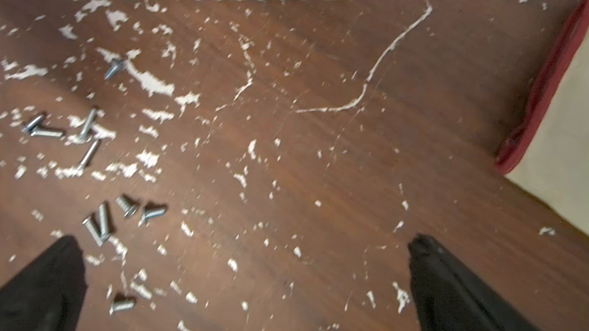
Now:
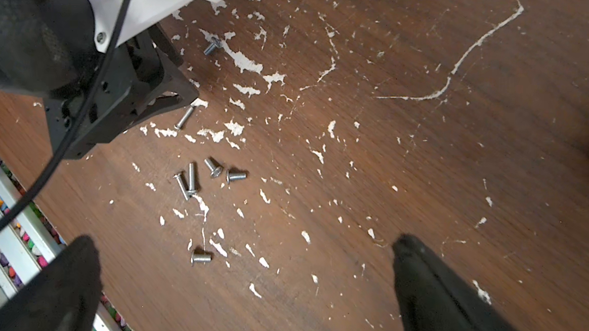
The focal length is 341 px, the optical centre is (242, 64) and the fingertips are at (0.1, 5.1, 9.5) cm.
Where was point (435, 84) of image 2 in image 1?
[352, 92]
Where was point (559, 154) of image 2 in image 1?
[465, 152]
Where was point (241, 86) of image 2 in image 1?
[152, 112]
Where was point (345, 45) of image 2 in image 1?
[261, 58]
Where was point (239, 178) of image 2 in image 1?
[157, 213]
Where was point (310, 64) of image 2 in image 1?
[225, 80]
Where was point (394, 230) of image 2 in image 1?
[319, 245]
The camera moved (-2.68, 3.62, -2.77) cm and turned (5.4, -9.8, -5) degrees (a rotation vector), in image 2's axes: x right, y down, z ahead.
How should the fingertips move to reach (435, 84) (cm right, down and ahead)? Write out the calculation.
Same point in image 1: (352, 92)
Lens distortion: small
With the camera's turn undone = (352, 92) rotated by (-5.4, 9.8, 5) degrees = (418, 141)
Shift in y = 141 - 84 = 57 px
Pixels from centre = 141 - 64 = 77 px
Depth = (focal length × move down - pixels from centre × move ahead) / shift = (341 × 3.62 - 77 × (-2.77)) / 57 = (1234.42 - (-213.29)) / 57 = 1447.71 / 57 = 25.4 cm
Right of the camera = (x - centre x) × depth / focal length = (435 - 242) × 25.4 / 341 = 14.4 cm
Down from the camera = (y - centre y) × depth / focal length = (84 - 64) × 25.4 / 341 = 1.5 cm
From the fingertips = (right, down, depth) - fingertips = (14.4, 1.5, 25.4) - (0.1, 5.1, 9.5) = (14.3, -3.6, 15.9) cm
Between the fingers? no
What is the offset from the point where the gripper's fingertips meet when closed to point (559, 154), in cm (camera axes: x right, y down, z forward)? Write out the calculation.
Same point in image 1: (465, 152)
Lens distortion: small
With the camera's turn undone = (465, 152) rotated by (-5.4, 9.8, 5) degrees = (558, 229)
Shift in y = 229 - 154 = 75 px
Pixels from centre = 229 - 64 = 165 px
Depth = (focal length × move down - pixels from centre × move ahead) / shift = (341 × 3.62 - 165 × (-2.77)) / 75 = (1234.42 - (-457.05)) / 75 = 1691.47 / 75 = 22.6 cm
Right of the camera ≈ 21.1 cm
Down from the camera ≈ 5.6 cm
From the fingertips = (right, down, depth) - fingertips = (21.1, 5.6, 22.6) - (0.1, 5.1, 9.5) = (21.0, 0.5, 13.1) cm
Between the fingers? no
